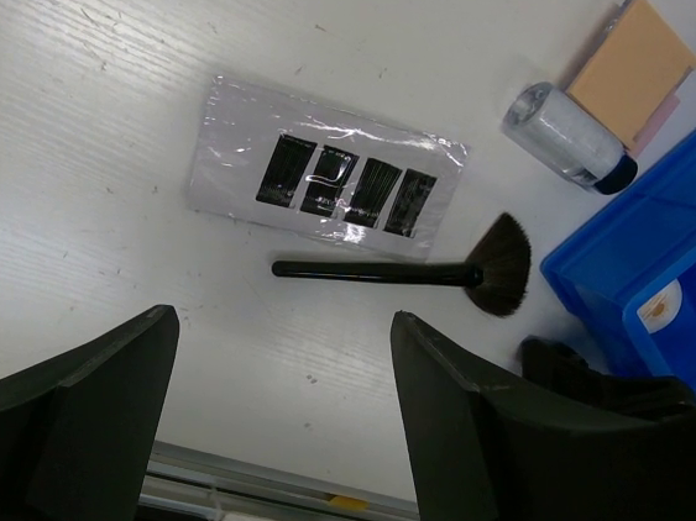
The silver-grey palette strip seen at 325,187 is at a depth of 30.9 centimetres.
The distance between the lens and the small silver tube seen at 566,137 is 29.5 centimetres.
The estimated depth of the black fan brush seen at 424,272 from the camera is 33.7 centimetres.
